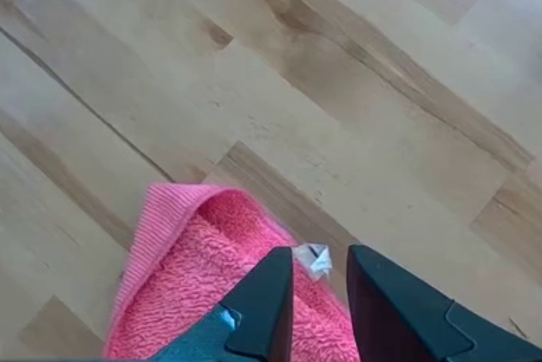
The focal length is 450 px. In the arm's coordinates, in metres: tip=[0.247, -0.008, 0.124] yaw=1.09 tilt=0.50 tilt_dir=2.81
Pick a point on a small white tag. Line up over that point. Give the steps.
Small white tag: at (315, 258)
Where the gripper would land: (326, 262)
Offset right in the image: about -0.006 m
Offset up in the image: about 0.003 m
Image right, in the arm's axes = (cos(yaw), sin(yaw)) = (cos(1.09), sin(1.09)) = (0.462, 0.887)
Image up, in the arm's axes = (-sin(yaw), cos(yaw)) = (-0.887, 0.462)
Move = offset right * image right + offset up * image up = -0.006 * (0.462, 0.887) + 0.003 * (-0.887, 0.462) = (-0.005, -0.004) m
Target = tip + move = (0.247, -0.008) + (-0.005, -0.004) = (0.242, -0.012) m
Length of the move = sqrt((-0.005)^2 + (-0.004)^2) = 0.006 m
Already lined up (within 0.02 m)? 0.006 < 0.02, so yes
